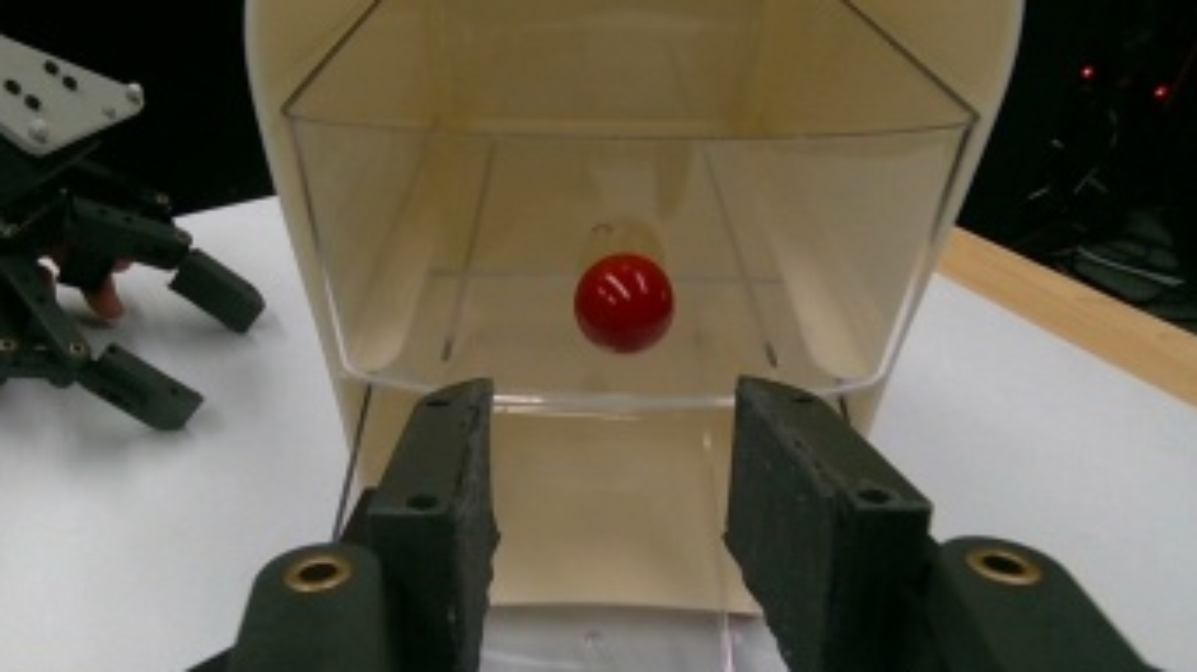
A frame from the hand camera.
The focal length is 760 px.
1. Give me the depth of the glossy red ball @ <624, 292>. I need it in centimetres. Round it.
13 cm.
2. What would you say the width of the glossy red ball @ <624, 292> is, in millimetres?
17 mm.
